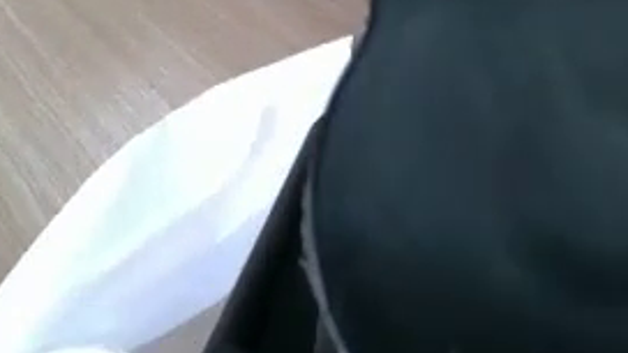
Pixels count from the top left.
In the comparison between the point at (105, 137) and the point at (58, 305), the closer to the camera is the point at (58, 305).
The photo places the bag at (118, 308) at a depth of 380mm.
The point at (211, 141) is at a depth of 373mm.
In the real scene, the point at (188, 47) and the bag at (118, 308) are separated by 202mm, point to point.
